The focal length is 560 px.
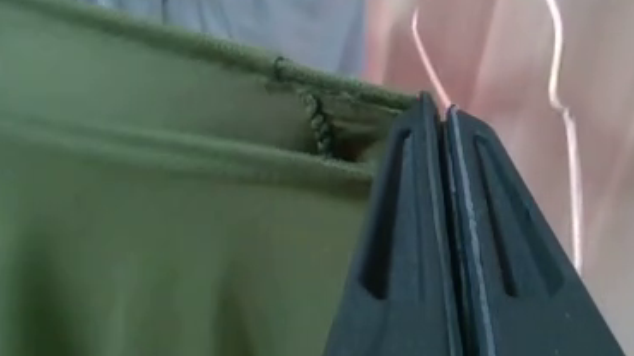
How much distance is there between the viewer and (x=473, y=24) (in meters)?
0.57

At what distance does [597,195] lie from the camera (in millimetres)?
545

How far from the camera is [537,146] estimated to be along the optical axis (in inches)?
22.53

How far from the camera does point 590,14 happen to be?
48.6cm

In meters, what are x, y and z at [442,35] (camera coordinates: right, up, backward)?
(0.145, 0.161, -0.603)

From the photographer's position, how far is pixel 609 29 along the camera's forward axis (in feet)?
1.58

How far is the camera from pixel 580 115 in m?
0.53

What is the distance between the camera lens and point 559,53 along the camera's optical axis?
1.703 ft

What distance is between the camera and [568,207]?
0.58m

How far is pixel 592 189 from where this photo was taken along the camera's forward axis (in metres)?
0.55
